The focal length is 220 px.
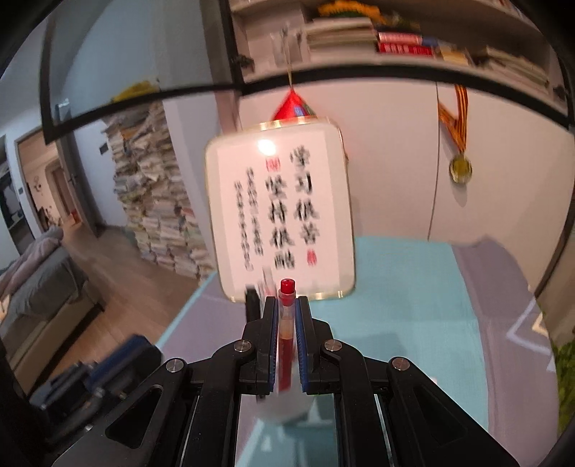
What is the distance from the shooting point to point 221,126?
0.512m

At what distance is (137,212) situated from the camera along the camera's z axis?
1.147 metres

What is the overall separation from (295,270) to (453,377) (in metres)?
0.243

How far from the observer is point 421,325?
223 mm

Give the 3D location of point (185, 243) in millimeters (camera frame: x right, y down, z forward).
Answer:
(-513, -8, 1053)

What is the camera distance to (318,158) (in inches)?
10.38

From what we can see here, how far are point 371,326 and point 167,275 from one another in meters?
1.320

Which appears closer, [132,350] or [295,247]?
[132,350]

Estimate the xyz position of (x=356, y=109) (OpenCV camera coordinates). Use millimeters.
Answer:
(161, -309, 417)

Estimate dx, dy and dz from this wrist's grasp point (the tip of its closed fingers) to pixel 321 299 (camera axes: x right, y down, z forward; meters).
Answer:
(0.047, 0.038, 0.164)

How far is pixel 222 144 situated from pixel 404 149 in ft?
1.312

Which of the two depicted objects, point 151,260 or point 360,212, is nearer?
point 360,212

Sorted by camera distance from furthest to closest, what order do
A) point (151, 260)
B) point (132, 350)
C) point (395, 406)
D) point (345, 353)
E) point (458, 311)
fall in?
point (151, 260) → point (458, 311) → point (132, 350) → point (345, 353) → point (395, 406)

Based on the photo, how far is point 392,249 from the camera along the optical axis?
0.352 metres

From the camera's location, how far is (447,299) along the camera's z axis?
24.1 cm

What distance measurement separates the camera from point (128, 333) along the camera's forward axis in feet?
2.905

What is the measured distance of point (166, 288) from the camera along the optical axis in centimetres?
115.7

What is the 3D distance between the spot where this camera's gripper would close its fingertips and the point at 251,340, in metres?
0.048

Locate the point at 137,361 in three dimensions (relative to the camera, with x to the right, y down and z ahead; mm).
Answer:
(-83, 65, 91)

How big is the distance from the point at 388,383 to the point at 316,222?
23.0 cm

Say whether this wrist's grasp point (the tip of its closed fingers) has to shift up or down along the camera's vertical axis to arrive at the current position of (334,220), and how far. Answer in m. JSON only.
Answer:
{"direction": "up", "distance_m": 0.068}

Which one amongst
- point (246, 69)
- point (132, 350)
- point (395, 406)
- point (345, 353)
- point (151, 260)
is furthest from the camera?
point (151, 260)

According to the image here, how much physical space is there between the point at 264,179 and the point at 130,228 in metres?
1.498

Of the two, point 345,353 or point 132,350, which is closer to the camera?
point 345,353

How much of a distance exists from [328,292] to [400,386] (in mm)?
236

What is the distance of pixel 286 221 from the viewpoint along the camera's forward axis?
0.282 metres

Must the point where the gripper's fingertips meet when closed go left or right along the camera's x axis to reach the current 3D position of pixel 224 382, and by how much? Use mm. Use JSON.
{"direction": "left", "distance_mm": 21}
